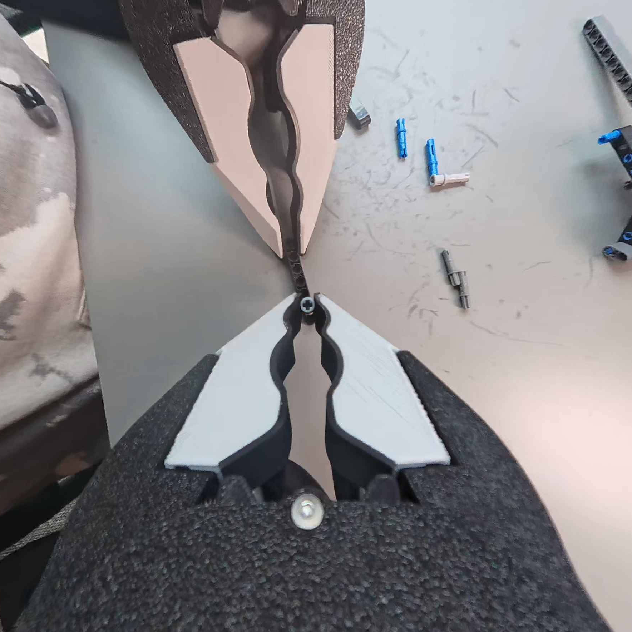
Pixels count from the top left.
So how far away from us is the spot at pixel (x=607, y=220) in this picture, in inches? 7.5 inches
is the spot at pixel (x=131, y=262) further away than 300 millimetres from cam No
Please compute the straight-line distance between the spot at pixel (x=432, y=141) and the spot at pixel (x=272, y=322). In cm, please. 16.7 centimetres
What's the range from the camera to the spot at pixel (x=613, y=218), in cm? 19.0 centimetres
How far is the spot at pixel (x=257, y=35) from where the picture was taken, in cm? 13.3 centimetres
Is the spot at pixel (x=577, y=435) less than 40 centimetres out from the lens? Yes
